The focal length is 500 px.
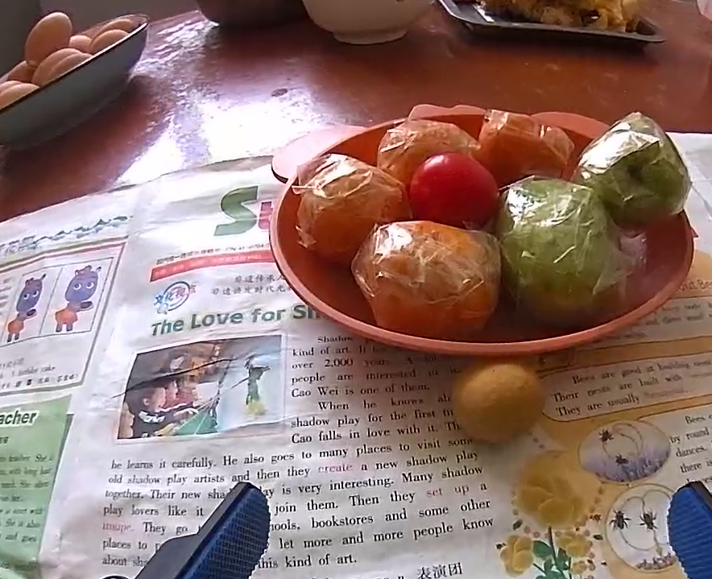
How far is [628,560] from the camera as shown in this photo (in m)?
0.107

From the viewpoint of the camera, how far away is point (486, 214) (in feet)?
0.535

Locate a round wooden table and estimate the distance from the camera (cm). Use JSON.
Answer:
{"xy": [385, 82], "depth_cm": 31.7}

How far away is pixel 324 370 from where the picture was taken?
0.162 metres

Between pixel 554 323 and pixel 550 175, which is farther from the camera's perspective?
pixel 550 175

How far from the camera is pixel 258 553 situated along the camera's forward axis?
0.340 ft

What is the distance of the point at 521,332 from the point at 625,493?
0.198 feet

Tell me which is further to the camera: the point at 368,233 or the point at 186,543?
the point at 368,233

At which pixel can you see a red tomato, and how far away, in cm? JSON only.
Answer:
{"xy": [453, 189], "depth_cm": 16.3}

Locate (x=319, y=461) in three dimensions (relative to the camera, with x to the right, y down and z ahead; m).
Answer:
(-0.012, 0.050, 0.140)

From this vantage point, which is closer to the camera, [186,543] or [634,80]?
[186,543]

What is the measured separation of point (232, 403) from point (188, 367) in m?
0.024

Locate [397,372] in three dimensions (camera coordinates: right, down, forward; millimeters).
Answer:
(13, 27, 160)

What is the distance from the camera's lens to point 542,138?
0.603ft

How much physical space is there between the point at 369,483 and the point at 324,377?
0.040 metres

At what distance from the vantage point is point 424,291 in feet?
0.459

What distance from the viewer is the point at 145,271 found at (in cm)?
20.6

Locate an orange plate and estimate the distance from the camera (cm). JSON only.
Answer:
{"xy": [320, 279], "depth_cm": 16.6}

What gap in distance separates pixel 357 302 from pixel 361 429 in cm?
4.2

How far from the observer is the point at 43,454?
15.2 cm
